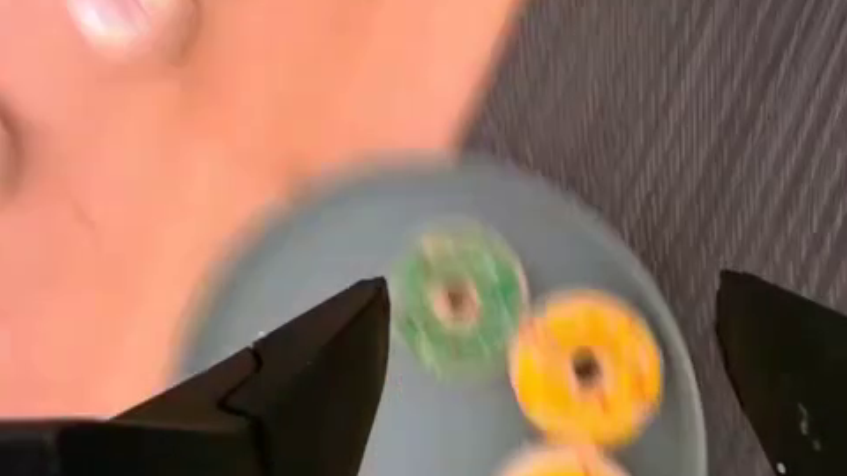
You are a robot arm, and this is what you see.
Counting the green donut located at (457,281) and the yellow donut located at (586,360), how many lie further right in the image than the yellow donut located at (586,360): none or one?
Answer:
none
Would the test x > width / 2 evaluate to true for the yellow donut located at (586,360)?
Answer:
yes
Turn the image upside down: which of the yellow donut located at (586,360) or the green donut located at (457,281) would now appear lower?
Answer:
the green donut
